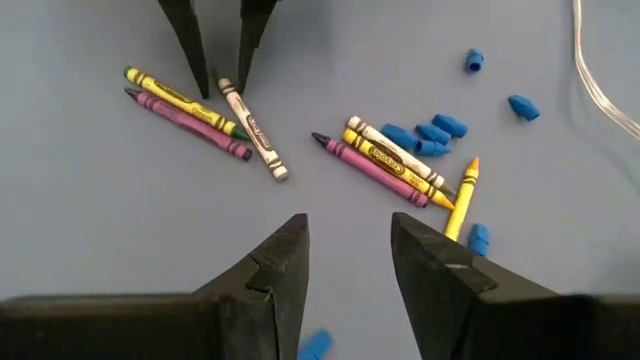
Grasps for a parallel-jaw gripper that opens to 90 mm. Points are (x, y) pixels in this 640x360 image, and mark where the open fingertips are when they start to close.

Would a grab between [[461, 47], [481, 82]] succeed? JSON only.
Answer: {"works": false, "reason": "slips"}

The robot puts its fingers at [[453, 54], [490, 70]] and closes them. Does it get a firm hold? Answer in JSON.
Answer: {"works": true}

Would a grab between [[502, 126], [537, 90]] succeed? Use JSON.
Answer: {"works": true}

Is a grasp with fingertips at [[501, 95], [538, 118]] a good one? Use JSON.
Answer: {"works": false, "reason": "slips"}

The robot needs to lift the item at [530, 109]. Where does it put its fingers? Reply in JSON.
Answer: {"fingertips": [[507, 117], [535, 101]]}

